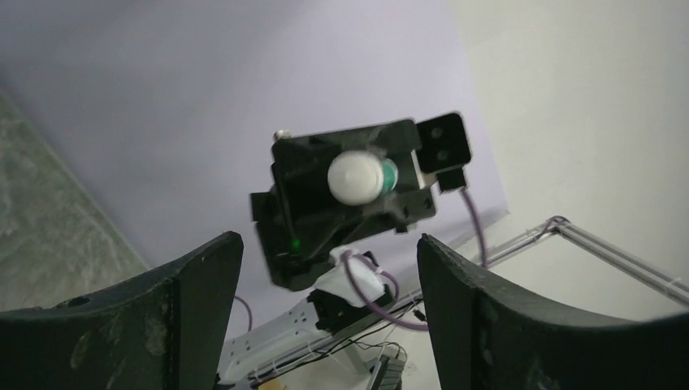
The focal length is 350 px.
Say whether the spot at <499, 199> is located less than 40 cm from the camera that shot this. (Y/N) N.
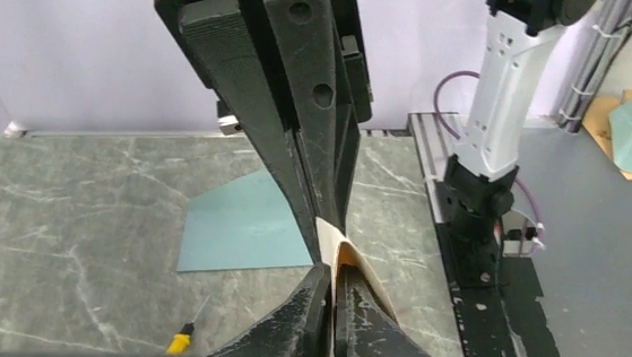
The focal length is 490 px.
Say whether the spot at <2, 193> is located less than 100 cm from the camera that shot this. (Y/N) Y.
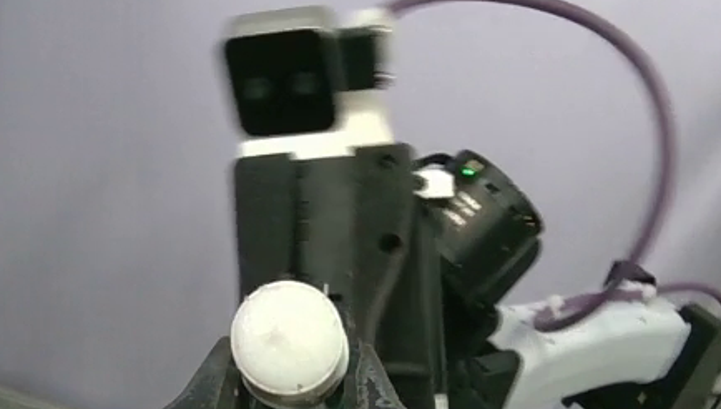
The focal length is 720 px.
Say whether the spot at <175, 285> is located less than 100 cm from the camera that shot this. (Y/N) Y.
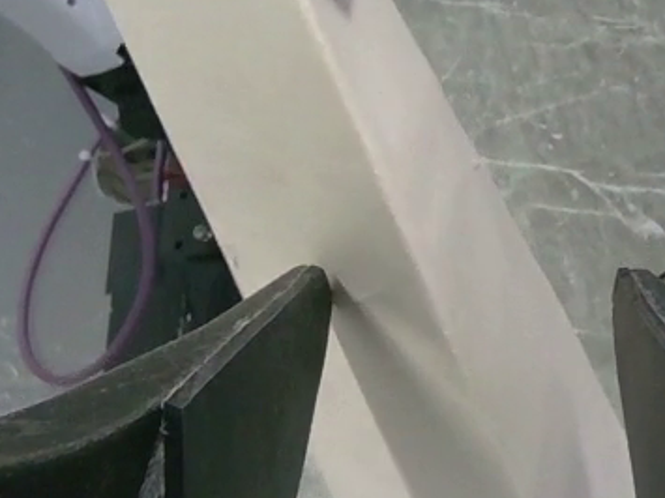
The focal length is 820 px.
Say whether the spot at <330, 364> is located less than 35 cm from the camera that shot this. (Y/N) Y.
